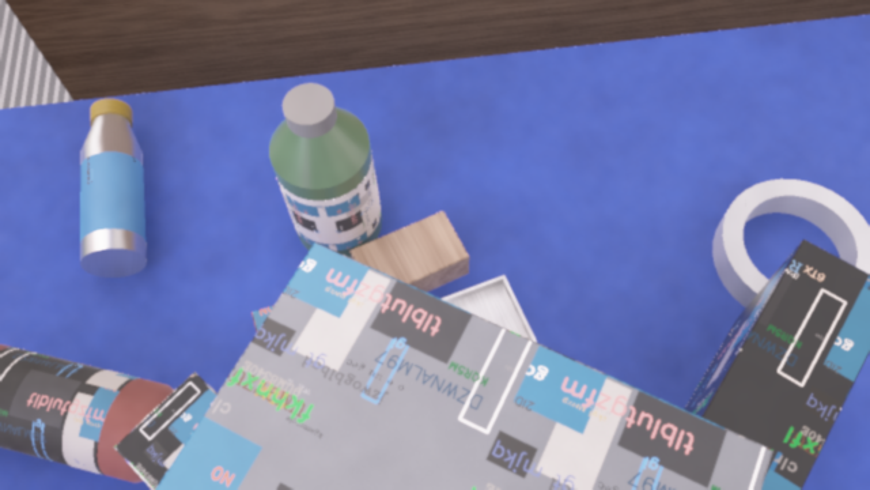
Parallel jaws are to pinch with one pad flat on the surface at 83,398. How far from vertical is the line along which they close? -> approximately 10°
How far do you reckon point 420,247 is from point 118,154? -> approximately 0.23 m
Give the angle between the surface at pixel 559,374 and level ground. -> approximately 0°
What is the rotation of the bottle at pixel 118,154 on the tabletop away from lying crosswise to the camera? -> approximately 78°
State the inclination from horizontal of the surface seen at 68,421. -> approximately 19°
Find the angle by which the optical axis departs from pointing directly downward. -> approximately 28°
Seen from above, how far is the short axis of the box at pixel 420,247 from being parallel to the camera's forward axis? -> approximately 26°
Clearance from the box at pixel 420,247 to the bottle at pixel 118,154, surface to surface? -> approximately 0.14 m
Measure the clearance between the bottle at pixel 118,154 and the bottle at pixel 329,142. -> approximately 0.10 m
